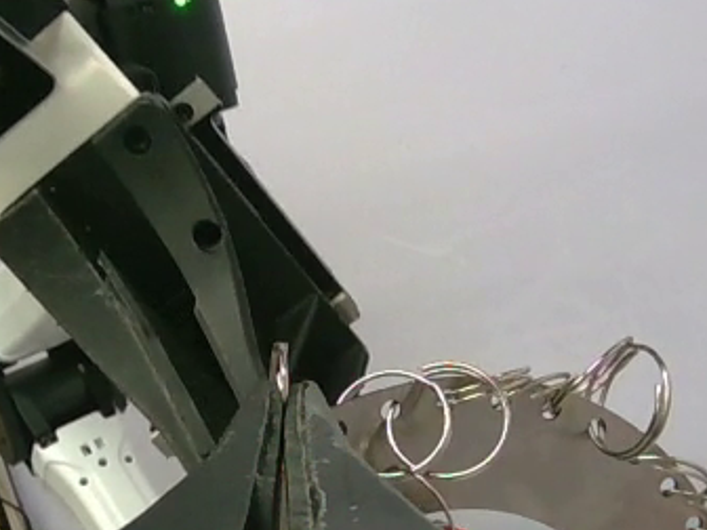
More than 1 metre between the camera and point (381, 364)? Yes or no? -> no
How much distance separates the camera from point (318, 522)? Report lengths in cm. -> The depth is 8.4 centimetres.
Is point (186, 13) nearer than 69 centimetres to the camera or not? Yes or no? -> yes
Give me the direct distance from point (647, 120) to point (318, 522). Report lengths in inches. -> Best guess: 28.6 inches.
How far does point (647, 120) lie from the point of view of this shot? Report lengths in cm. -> That's 74.6 centimetres.
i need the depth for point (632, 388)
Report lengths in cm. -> The camera is 79.8 centimetres from point (632, 388).
